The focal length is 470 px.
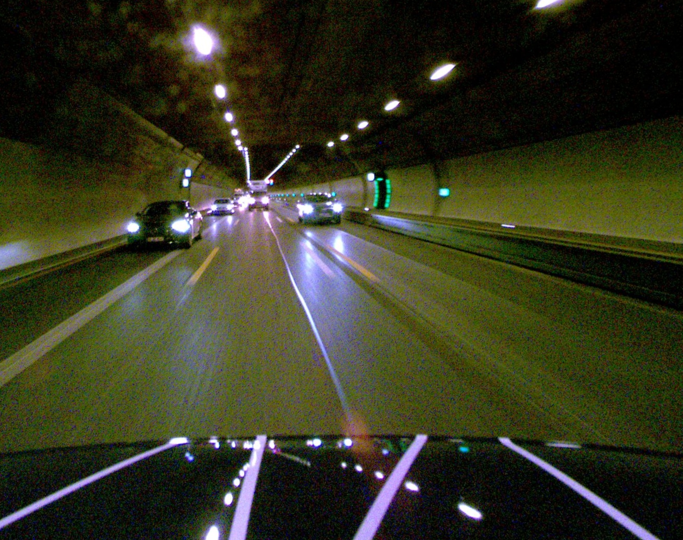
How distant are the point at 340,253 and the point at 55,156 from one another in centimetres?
855

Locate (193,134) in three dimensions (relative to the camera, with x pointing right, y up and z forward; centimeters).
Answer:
(-814, 731, 2416)

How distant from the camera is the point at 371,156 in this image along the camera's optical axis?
36897mm

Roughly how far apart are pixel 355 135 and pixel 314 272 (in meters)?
18.2

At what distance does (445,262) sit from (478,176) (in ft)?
38.8

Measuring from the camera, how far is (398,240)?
54.5 ft

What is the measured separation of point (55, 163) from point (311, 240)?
8.86 metres

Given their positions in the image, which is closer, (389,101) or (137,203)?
(389,101)

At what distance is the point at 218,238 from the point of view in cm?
1803

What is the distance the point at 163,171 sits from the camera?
2644 cm

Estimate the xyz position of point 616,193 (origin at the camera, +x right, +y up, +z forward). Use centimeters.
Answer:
(737, 222, 1436)

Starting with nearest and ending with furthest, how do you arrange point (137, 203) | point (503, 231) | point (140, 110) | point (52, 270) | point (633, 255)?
point (52, 270), point (633, 255), point (140, 110), point (503, 231), point (137, 203)

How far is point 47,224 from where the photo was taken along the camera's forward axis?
465 inches

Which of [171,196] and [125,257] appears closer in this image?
[125,257]

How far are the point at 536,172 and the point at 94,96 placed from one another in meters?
15.1

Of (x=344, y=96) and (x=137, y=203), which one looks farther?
(x=137, y=203)

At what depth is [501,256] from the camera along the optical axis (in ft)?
34.0

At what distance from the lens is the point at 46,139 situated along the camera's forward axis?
11.2 m

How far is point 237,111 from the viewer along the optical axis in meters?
18.8

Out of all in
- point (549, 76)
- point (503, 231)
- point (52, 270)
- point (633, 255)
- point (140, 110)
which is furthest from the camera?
point (503, 231)

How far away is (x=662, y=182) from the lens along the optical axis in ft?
42.2

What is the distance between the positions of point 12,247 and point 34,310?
4.39m

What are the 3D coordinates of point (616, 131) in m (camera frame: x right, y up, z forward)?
(7.14, 3.78, 13.66)
